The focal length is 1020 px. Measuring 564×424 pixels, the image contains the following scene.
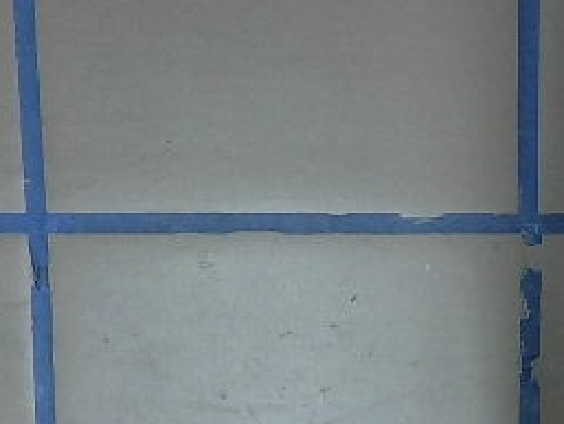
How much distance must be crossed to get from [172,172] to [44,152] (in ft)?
0.200

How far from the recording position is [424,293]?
0.487 m

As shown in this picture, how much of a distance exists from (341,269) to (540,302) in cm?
9.8

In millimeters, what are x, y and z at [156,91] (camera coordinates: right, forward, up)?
(-58, 499, 57)

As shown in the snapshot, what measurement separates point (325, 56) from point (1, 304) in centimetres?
19.8

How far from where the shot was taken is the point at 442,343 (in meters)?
0.487

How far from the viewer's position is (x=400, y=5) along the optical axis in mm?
477

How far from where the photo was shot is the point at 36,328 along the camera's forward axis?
519mm

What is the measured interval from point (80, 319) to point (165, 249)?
5.5 centimetres

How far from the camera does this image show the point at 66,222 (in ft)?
1.679

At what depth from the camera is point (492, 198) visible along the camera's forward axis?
478 mm

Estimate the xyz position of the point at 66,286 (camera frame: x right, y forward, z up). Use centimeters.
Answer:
(-10.2, 51.4, -3.6)

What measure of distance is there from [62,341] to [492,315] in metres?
0.210

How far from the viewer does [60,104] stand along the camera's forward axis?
507 mm

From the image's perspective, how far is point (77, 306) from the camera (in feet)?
1.688

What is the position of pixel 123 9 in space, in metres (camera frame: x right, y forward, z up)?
(-0.072, 0.498, 0.094)

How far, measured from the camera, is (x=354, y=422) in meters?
0.498

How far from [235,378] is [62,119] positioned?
0.148 m
